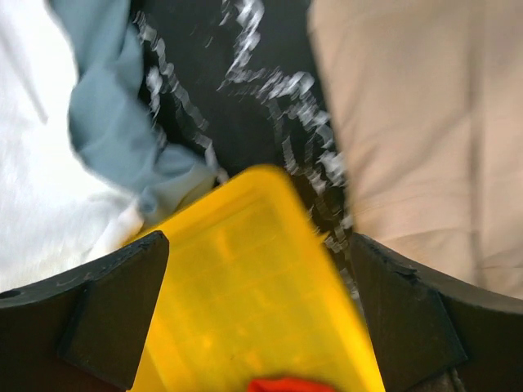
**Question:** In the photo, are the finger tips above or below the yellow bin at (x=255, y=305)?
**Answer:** Above.

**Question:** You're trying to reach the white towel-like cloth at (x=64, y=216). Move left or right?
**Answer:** Left.

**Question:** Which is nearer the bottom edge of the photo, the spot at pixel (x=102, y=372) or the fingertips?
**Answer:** The spot at pixel (x=102, y=372).

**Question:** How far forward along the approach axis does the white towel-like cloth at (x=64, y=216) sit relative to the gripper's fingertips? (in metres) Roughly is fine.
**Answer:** Approx. 0.08 m.

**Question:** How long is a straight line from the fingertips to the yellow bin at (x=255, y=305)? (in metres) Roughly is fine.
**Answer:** Approx. 0.15 m.

